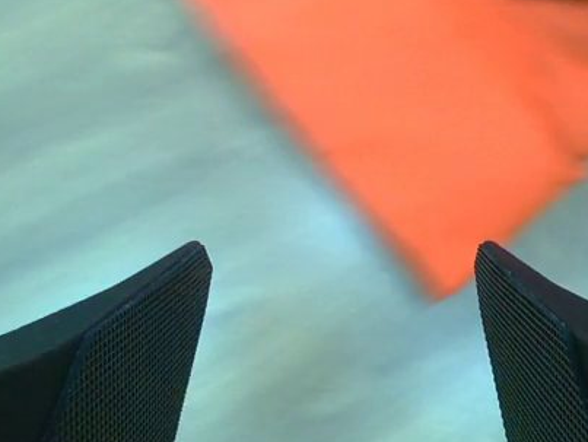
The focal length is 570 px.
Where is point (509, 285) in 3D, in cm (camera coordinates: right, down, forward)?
(4.4, 1.3, 11.4)

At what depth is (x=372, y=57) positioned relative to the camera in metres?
0.304

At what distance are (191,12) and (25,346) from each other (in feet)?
0.902

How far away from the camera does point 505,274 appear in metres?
0.119

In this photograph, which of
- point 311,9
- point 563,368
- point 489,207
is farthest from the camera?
point 311,9

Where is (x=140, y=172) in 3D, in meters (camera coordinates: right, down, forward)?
(-0.080, -0.026, 0.311)

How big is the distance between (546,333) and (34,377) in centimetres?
7.6

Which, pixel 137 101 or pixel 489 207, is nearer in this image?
pixel 489 207

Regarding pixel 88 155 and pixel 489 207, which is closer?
pixel 489 207

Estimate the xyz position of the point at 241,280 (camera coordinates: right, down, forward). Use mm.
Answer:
(-26, 31, 306)

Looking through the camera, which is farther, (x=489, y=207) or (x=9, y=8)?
(x=9, y=8)

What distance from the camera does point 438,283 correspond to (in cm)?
28.2

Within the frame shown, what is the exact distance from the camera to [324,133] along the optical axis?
300 millimetres

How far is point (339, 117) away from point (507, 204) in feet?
0.326

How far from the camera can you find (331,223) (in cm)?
31.2

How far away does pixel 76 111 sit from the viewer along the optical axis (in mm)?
315

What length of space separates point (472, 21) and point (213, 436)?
0.255 meters

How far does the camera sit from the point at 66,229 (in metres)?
0.306

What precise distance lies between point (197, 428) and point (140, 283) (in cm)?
19.9

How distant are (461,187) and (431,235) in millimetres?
30

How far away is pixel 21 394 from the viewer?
75 mm

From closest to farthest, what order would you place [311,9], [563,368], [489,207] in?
1. [563,368]
2. [489,207]
3. [311,9]

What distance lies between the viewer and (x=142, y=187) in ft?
1.019
